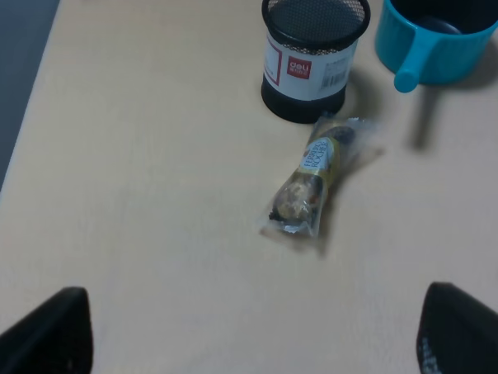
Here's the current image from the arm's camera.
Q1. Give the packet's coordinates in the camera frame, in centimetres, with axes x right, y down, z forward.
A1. [8.3, -4.9, 41.9]

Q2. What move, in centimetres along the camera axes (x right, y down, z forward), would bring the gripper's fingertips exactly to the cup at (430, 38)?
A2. [16.1, -16.5, 30.7]

